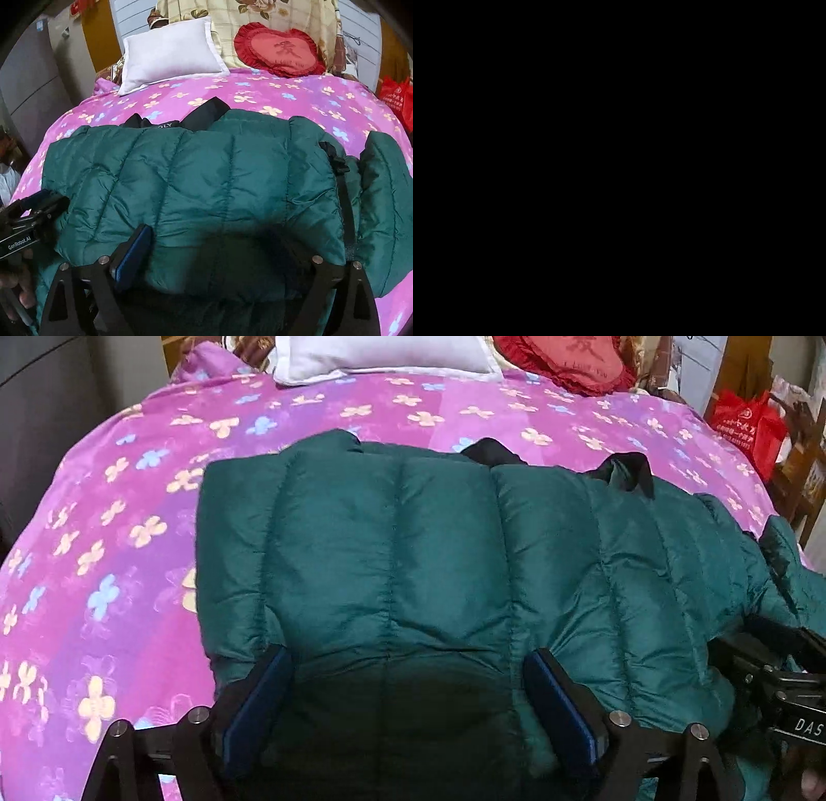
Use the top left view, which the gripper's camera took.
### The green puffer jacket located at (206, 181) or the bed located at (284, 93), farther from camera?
The bed.

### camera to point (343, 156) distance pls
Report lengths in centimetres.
Around 12.4 centimetres.

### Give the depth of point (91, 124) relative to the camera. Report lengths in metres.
Around 0.339 metres.

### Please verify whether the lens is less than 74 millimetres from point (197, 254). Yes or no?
No.

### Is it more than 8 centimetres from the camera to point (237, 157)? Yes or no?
Yes.

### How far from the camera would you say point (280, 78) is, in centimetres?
Around 45.1 centimetres.

